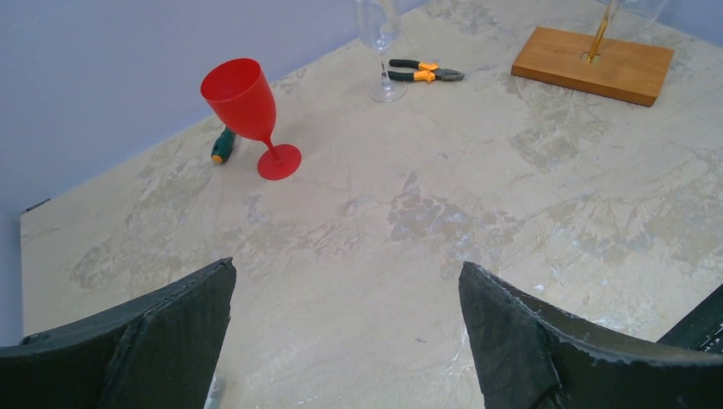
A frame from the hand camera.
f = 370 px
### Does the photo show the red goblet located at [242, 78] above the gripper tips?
Yes.

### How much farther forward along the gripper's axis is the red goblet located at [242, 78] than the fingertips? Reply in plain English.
Approximately 380 mm.

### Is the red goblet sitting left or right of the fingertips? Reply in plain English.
For the red goblet, it's left.

